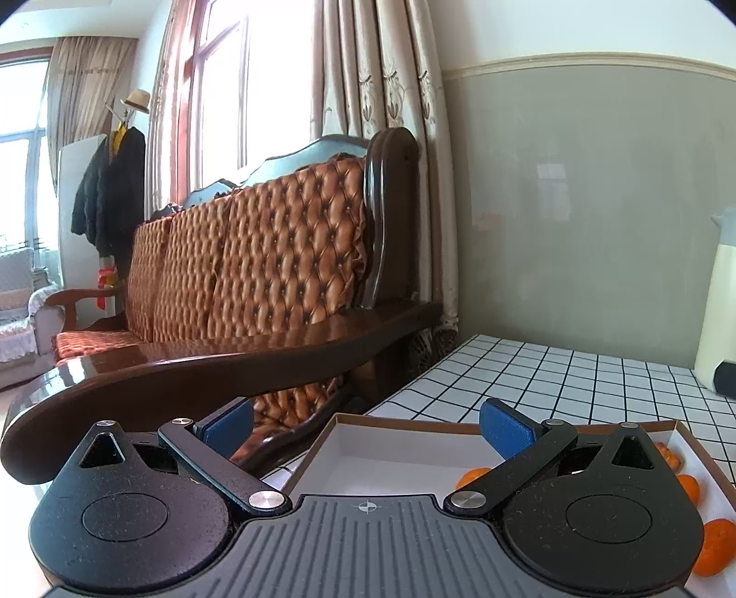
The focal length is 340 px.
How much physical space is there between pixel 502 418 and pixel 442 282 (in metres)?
0.565

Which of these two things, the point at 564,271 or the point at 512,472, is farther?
the point at 564,271

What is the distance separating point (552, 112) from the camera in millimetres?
484

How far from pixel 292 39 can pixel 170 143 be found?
889mm

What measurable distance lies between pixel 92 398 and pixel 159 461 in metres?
0.186

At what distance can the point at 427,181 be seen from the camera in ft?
2.054

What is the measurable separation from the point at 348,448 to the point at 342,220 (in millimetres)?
419

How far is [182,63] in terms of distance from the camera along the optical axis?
1336 millimetres

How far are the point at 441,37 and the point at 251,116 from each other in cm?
86.8

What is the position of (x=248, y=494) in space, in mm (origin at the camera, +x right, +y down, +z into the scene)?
(-25, 37, 61)

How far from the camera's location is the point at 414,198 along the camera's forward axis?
627 millimetres

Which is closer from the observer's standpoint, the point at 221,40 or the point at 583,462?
the point at 583,462

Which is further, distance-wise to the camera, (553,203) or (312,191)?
(312,191)

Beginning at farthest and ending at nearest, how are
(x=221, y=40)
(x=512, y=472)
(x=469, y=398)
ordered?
(x=221, y=40), (x=469, y=398), (x=512, y=472)

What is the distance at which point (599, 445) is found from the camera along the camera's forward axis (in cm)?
7.7

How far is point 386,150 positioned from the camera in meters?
0.547

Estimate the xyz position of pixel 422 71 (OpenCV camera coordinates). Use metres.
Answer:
(0.112, -0.501, 0.563)

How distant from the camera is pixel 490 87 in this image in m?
0.542

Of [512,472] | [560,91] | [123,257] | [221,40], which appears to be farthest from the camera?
[123,257]

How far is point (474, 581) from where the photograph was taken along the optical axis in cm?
4.0

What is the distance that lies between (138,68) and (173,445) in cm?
370.5

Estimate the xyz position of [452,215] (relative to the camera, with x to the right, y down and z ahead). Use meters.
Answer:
(0.166, -0.196, 0.634)

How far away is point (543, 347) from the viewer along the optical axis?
1.804 ft
